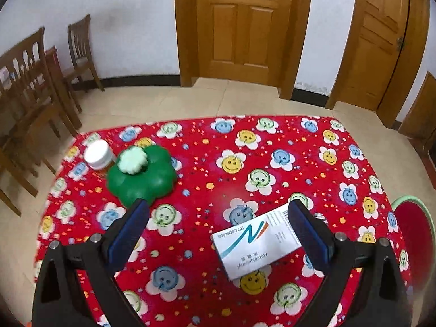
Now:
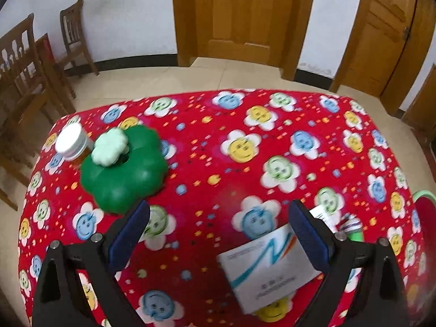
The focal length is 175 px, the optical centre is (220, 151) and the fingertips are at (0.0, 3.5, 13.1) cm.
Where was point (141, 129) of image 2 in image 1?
[156, 148]
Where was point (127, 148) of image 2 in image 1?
[147, 162]
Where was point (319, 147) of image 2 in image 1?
[295, 161]
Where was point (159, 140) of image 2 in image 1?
[170, 156]
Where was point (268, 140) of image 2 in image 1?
[252, 157]
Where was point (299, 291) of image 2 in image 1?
[273, 269]
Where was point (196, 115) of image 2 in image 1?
[197, 138]
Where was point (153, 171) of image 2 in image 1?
[166, 179]
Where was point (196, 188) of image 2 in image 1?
[197, 192]
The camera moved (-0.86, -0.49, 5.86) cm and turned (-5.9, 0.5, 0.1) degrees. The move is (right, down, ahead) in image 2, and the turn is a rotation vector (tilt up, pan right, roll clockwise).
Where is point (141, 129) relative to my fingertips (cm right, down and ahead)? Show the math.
Same point in image 1: (156, 148)
Lens distortion: too large to triangulate
Depth by eye: about 15.8 cm
Right of the camera: about -7.8 cm
Down from the camera: about -2.1 cm
Offset = (right, down, depth) - fingertips = (-7.8, -2.1, 15.8) - (0.0, 3.5, 13.1) = (-7.8, -5.6, 2.7) cm
If I closed now, would that point be between the fingertips? no
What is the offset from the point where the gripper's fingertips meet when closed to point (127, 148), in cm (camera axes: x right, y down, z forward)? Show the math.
Same point in image 1: (147, 162)
Lens distortion: too large to triangulate
Depth by eye: about 13.8 cm
Right of the camera: about -8.1 cm
Down from the camera: about -0.2 cm
Offset = (right, down, depth) - fingertips = (-8.1, -0.2, 13.8) - (0.0, 3.5, 13.1) = (-8.1, -3.7, 0.7) cm
If I closed now, would that point be between the fingertips? no
